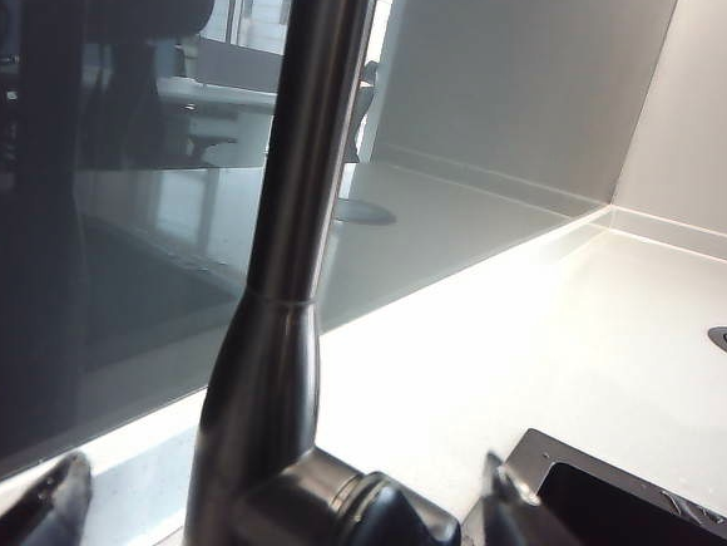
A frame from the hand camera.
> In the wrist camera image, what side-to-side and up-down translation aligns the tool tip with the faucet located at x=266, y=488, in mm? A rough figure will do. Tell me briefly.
I'd say 14 millimeters to the left and 76 millimeters down.
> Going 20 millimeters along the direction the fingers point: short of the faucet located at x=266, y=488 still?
Yes.
